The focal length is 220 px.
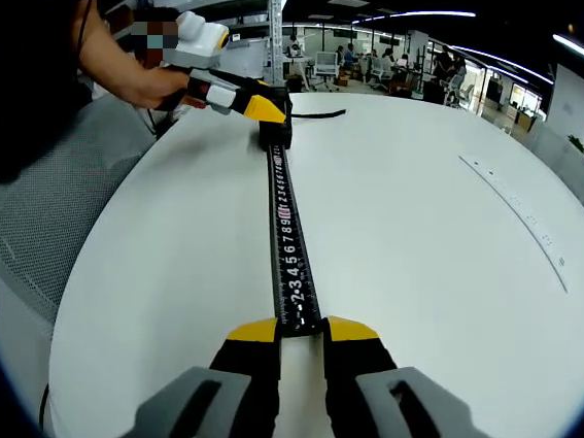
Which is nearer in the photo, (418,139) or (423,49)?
(418,139)

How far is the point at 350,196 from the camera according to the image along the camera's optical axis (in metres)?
0.21

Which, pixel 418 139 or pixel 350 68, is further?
pixel 350 68

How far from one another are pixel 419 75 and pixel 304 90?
8.533 feet

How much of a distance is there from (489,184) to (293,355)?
1.165 feet

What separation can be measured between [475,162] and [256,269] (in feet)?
1.32

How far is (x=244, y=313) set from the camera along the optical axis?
5.22 inches

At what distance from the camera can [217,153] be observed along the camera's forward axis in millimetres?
305

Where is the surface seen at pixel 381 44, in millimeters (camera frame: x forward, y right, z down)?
(4013, 2290, -4607)

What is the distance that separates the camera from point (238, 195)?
8.86 inches

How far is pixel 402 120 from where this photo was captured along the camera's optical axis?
16.28 inches

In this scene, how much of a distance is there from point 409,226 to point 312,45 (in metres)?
5.96

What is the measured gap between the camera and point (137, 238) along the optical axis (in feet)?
0.60

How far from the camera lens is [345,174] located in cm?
24.5

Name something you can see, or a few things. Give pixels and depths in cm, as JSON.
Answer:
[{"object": "blade", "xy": [283, 230], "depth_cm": 17.4}]

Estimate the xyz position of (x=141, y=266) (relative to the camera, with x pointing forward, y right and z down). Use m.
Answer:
(0.159, -0.136, 0.043)

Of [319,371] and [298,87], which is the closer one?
[319,371]

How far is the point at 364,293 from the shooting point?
13.9 centimetres
